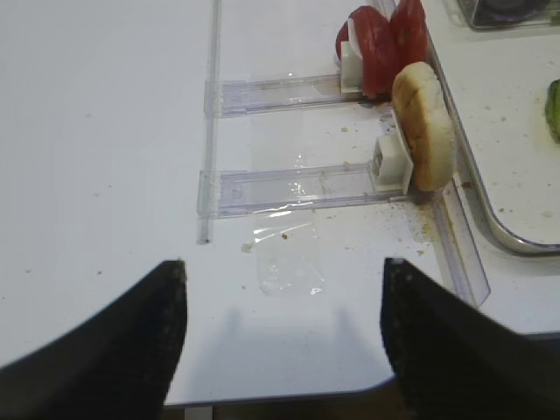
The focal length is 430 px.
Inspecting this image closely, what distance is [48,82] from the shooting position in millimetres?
418

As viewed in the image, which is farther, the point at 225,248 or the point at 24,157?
the point at 24,157

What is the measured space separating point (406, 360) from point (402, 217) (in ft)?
0.710

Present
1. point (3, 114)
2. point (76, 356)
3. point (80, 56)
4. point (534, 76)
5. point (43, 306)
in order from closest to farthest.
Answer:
point (76, 356)
point (43, 306)
point (534, 76)
point (3, 114)
point (80, 56)

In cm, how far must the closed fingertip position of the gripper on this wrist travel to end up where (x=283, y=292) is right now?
16.8

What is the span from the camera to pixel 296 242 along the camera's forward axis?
303mm

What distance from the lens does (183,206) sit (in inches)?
12.87

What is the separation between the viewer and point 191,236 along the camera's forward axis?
1.025ft

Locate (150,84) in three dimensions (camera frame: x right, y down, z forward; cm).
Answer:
(-12.3, -9.9, 40.6)

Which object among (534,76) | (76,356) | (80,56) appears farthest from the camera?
(80,56)

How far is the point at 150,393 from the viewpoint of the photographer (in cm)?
9.2

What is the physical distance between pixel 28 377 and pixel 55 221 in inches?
11.65

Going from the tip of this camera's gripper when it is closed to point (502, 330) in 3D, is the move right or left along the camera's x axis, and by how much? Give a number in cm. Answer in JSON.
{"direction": "right", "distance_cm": 4.0}

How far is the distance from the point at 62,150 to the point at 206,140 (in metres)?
0.123

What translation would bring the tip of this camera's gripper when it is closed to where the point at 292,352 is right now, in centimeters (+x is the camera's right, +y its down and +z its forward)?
(0.6, 7.2, 14.2)

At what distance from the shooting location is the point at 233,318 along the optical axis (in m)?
0.277

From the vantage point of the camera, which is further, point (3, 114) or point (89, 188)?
point (3, 114)

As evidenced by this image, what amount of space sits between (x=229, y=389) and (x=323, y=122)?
0.216 meters

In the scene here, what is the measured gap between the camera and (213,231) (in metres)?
0.313

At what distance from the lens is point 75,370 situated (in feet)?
0.217

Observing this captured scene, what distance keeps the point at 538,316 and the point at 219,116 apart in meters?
0.278

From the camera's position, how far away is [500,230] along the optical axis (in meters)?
0.282

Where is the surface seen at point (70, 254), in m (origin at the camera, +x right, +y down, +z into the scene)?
(-0.152, 0.047, 0.312)

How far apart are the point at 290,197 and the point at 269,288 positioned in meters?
0.073

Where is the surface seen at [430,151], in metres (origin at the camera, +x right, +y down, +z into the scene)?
(0.088, -0.022, 0.254)

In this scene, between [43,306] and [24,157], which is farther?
[24,157]

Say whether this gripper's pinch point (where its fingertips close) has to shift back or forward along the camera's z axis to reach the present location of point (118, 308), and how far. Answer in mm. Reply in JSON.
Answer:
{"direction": "back", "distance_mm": 32}
